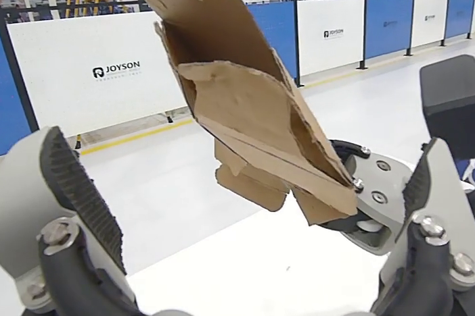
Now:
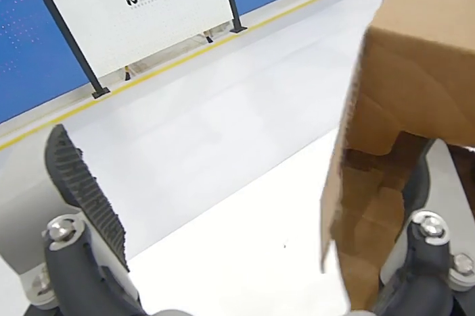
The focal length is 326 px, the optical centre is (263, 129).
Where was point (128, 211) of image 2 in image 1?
hidden
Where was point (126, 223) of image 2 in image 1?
hidden
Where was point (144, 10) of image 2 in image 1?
[109, 84]
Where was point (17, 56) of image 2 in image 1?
out of view
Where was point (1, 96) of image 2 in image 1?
out of view
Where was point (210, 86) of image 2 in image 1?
[161, 164]
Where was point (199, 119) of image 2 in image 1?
[143, 197]
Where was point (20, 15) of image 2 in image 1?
out of view
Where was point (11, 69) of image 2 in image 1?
out of view
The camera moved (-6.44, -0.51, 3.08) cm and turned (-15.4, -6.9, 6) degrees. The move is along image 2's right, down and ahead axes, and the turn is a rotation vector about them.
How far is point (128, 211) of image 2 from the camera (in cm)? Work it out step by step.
Match in image 1: hidden, so can't triangulate
Estimated depth ≈ 147.7 cm
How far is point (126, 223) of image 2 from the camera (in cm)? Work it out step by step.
Match in image 1: hidden, so can't triangulate
Estimated depth ≈ 141.6 cm
